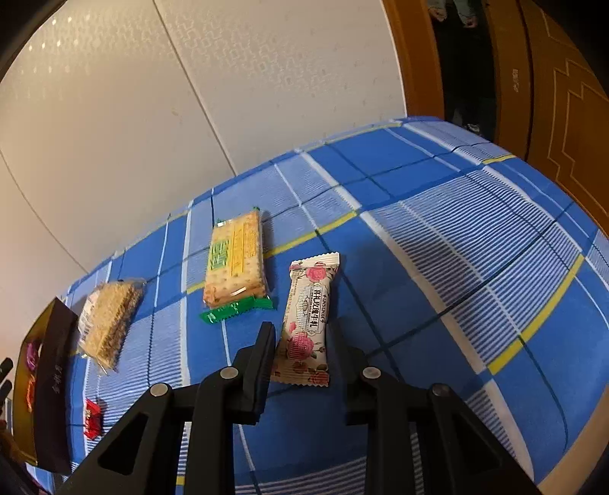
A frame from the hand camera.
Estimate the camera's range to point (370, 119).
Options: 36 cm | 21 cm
36 cm
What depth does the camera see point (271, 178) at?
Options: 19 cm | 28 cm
28 cm
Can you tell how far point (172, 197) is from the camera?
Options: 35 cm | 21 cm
35 cm
